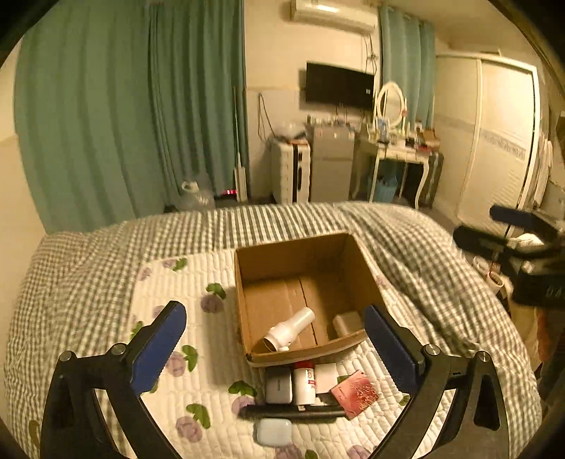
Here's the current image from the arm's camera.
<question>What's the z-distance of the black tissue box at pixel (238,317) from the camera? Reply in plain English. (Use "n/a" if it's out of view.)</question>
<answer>n/a</answer>
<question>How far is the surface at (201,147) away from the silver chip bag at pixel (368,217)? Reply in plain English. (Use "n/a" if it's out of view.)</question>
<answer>n/a</answer>
<question>Find which of the surface at (278,75) and the small white box at pixel (325,378) lies farther from the camera. Reply in plain English. (Use "n/a" if it's out of view.)</question>
<answer>Looks like the surface at (278,75).</answer>
<question>Point to a small pale rectangular block, then give the depth in centimeters. (Use "n/a" if it's out of view.)</question>
<answer>(348,323), 35.1 centimeters</answer>
<question>Need depth of the open brown cardboard box at pixel (300,254) from the camera. Reply in plain English. (Use "n/a" if it's out of view.)</question>
<answer>The open brown cardboard box at pixel (300,254) sits about 40.5 centimeters away.</answer>
